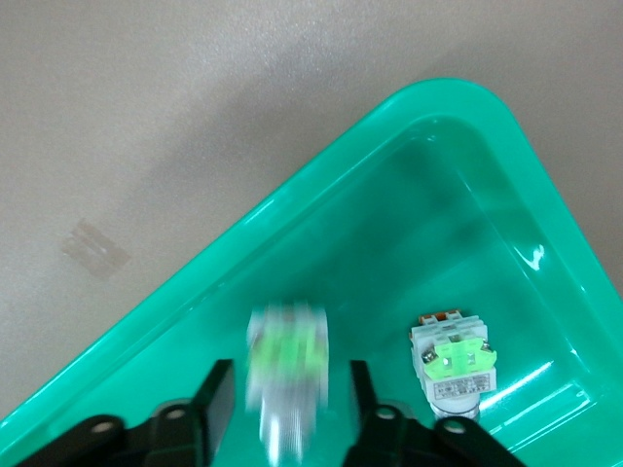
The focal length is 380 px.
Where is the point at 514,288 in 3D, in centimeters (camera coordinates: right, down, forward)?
(10.8, 2.7, 20.3)

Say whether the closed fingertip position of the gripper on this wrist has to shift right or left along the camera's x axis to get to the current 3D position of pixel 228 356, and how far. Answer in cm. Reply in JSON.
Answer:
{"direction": "left", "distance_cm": 3.8}

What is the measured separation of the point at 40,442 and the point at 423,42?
28.5cm

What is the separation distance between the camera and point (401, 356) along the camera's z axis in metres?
0.214

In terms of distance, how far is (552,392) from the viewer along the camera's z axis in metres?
0.229

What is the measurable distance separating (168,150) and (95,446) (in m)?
0.121

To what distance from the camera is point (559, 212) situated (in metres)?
0.162

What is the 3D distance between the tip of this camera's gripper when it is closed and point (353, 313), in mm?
55

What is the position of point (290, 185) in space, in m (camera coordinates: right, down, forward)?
(-0.010, -0.021, 0.153)

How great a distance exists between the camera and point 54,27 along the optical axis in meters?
0.153

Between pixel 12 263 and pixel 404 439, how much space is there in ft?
0.668

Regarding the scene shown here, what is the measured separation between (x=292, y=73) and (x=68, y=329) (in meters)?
0.181

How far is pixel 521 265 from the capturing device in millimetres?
196

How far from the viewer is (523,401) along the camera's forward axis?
230 mm

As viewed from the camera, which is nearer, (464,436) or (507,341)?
(464,436)

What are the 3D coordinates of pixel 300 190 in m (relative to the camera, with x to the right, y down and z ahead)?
(-0.006, -0.019, 0.154)

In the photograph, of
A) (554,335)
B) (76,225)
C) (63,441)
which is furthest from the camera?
(554,335)

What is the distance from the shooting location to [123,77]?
0.526 ft

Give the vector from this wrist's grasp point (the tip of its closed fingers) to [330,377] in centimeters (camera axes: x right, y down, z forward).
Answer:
(2.0, 1.9, 5.3)

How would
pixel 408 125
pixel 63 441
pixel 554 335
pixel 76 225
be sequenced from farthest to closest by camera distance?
pixel 554 335 > pixel 76 225 > pixel 408 125 > pixel 63 441

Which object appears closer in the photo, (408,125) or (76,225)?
(408,125)

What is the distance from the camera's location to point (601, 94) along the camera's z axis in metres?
0.171

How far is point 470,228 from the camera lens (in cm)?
18.9

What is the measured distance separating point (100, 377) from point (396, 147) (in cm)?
19.6

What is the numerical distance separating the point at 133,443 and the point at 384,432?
0.072m

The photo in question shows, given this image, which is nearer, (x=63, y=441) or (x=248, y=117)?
(x=63, y=441)

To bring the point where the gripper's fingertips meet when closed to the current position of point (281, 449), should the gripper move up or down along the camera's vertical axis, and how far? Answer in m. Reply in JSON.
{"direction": "down", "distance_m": 0.028}
